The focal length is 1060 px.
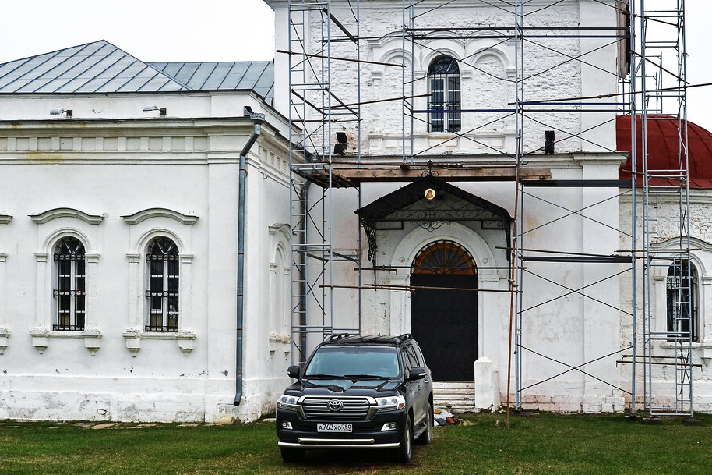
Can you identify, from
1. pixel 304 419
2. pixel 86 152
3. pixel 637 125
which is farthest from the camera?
pixel 637 125

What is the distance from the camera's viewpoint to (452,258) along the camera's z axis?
23.4 meters

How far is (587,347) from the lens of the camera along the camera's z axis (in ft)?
74.0

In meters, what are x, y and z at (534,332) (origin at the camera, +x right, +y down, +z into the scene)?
(3.88, 2.06, 22.86)

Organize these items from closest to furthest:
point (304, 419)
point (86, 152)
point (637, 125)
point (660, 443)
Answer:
point (304, 419) → point (660, 443) → point (86, 152) → point (637, 125)

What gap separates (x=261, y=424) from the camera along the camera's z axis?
63.4 feet

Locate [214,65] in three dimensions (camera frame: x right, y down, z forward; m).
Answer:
(-3.69, -4.50, 27.58)

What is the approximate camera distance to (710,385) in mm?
23874

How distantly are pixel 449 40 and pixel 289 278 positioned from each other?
6450 mm

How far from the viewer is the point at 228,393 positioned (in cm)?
1976

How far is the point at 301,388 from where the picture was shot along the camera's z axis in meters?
14.0

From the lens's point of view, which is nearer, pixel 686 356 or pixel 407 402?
pixel 407 402

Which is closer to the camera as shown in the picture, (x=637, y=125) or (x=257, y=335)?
(x=257, y=335)

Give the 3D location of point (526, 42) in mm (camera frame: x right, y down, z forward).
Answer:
(3822, -4373, 23521)

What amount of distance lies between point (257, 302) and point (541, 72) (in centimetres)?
829

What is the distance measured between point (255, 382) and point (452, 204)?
6111 mm

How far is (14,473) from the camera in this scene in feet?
43.8

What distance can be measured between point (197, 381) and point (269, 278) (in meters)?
2.62

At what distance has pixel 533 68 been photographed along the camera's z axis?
23.5m

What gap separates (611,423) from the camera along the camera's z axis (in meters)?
21.0

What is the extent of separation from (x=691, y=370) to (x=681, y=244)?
2.63 m

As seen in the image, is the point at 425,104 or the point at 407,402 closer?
the point at 407,402

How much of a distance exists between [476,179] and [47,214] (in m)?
8.54
